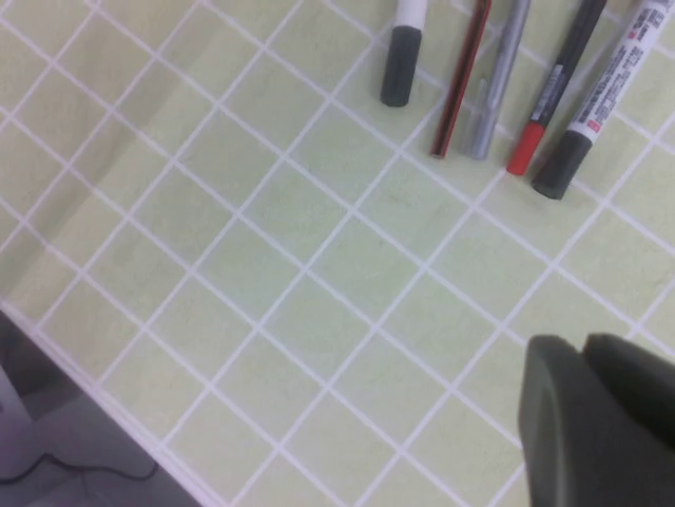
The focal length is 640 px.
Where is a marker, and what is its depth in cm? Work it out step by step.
Location: (552, 182)
Edge pixels: (593, 89), (617, 103)
Size in pixels = √((617 − 593)² + (103 − 89)²) = 28 px
Actual size ≈ 1.3 cm
Depth = focal length × actual size / size in pixels = 640 × 1.3 / 28 = 29.7 cm
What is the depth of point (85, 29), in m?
0.368
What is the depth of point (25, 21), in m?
0.375
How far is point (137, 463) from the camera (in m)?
0.332
